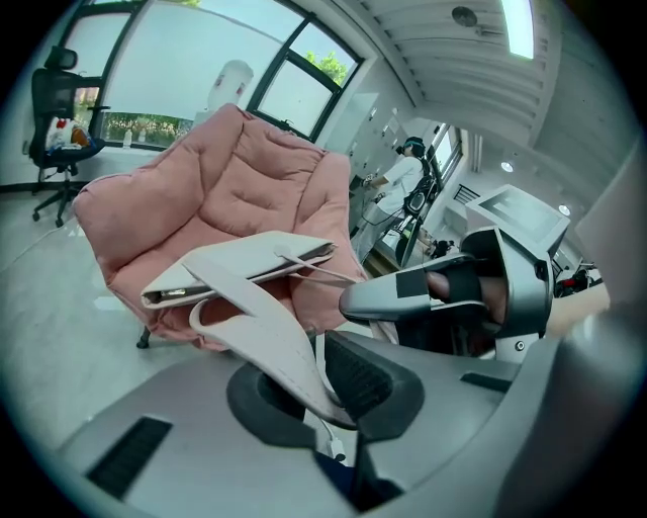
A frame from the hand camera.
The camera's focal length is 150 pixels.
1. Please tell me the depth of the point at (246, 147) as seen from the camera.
0.50 m.
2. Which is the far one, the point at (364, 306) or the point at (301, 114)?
The point at (301, 114).
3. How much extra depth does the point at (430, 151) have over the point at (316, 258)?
2.95 m.
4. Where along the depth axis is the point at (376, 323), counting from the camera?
0.11 m.
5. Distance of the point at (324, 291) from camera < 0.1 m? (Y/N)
N.
